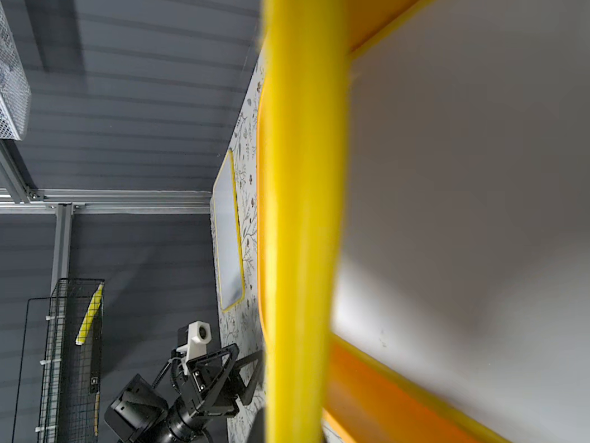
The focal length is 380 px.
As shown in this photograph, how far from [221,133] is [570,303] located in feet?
2.444

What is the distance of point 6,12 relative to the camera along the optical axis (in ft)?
1.687

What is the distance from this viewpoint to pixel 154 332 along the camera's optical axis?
0.926 meters

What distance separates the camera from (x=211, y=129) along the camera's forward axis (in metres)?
0.807

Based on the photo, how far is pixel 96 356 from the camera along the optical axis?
31.12 inches

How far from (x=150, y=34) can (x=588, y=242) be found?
24.20 inches

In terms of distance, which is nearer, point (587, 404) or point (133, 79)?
point (587, 404)

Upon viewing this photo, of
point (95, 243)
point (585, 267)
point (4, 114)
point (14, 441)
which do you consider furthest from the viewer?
point (95, 243)

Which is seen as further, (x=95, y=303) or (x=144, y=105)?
(x=95, y=303)

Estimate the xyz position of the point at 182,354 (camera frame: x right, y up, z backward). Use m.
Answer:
(-0.178, -0.195, -0.594)

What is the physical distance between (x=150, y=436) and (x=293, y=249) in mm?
617

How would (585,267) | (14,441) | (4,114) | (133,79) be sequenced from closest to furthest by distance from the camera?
(585,267)
(4,114)
(133,79)
(14,441)

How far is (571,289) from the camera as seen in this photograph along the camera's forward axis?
169 millimetres

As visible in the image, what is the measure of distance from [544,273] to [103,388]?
0.931m

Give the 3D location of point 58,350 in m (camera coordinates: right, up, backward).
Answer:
(-0.520, -0.264, -0.826)

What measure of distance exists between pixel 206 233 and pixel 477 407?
0.912 m

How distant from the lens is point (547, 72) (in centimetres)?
17.5

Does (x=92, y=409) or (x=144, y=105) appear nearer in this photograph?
(x=144, y=105)

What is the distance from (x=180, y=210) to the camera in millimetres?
1008

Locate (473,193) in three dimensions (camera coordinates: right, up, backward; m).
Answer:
(0.102, 0.015, -0.216)

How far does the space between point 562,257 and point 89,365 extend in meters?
0.930

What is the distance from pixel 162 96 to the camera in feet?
2.297

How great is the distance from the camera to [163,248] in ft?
3.281
